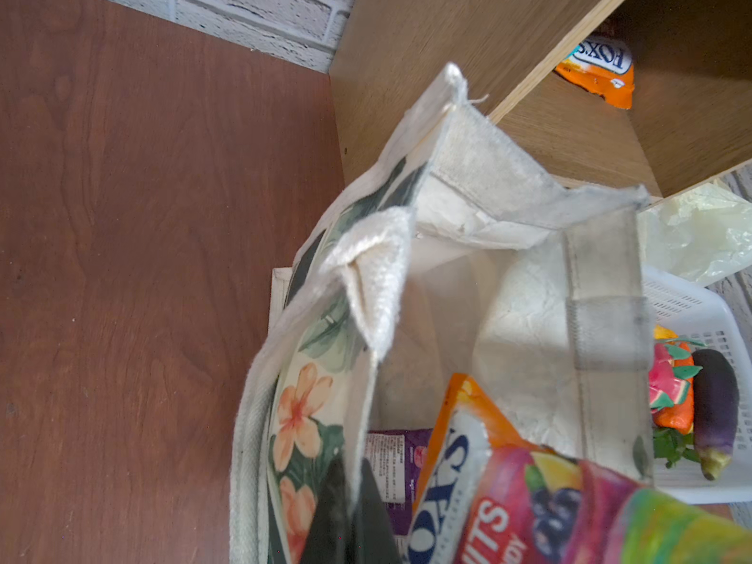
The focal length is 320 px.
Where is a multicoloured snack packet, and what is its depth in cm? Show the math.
Location: (595, 66)
Edges: (590, 91), (618, 40)
Apparent span = sqrt((618 - 590)^2 + (91 - 40)^2) = 58 px
Physical span ≈ 6.4 cm
Distance = focal length * physical span / apparent span = 320 * 6.4 / 58 = 35.3 cm
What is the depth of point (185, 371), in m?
0.28
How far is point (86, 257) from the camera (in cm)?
27.6
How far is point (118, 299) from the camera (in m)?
0.28
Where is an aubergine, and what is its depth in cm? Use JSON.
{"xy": [716, 395], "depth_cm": 45.4}
